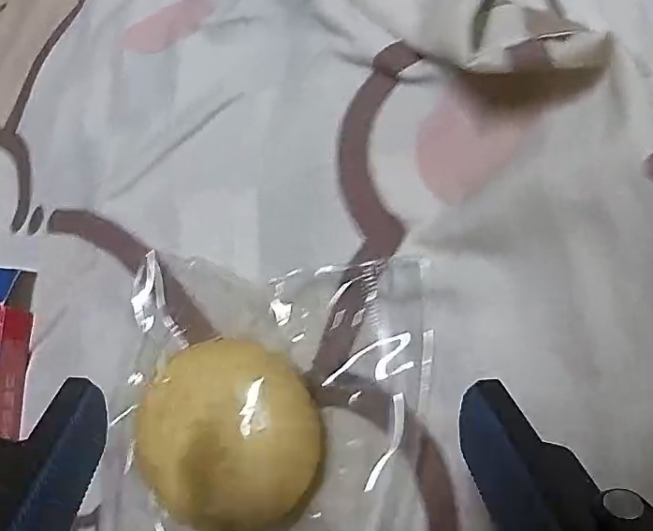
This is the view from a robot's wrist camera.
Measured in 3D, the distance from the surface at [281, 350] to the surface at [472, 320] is 62 millimeters.
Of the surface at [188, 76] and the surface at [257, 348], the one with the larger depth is the surface at [188, 76].
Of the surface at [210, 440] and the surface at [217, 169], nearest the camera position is the surface at [210, 440].
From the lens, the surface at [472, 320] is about 157 millimeters away.
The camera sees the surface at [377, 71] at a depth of 187 millimeters.
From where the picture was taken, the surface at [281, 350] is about 183 millimeters away.
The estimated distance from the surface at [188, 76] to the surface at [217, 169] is 49 millimeters.
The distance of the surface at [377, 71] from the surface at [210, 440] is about 128 millimeters.
